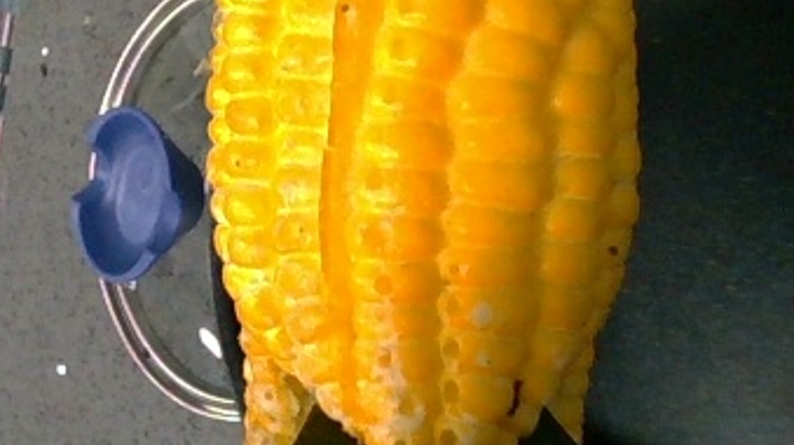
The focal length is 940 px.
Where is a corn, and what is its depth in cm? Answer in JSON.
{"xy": [425, 160], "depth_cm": 8.2}
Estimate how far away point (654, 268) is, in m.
0.238
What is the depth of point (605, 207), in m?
0.085
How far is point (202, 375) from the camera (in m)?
0.368
